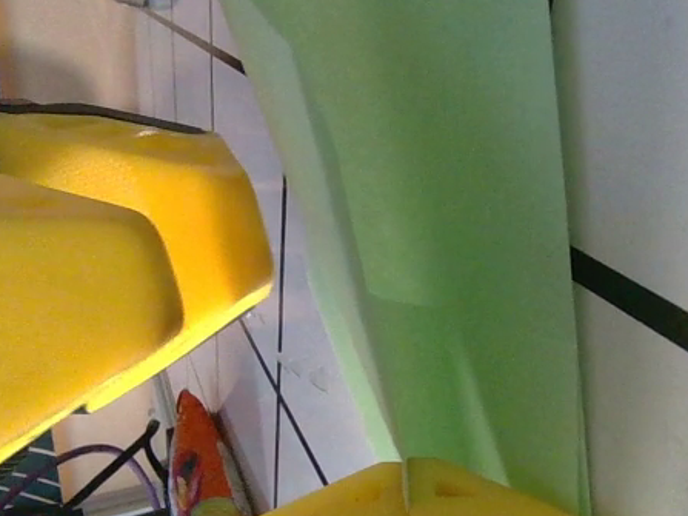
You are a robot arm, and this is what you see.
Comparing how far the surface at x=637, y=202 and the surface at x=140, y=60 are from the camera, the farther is the surface at x=140, y=60.
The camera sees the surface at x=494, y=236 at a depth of 82 mm.
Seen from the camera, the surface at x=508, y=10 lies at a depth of 75 mm.
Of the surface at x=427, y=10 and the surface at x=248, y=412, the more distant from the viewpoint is the surface at x=248, y=412.
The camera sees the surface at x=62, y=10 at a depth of 556 mm.
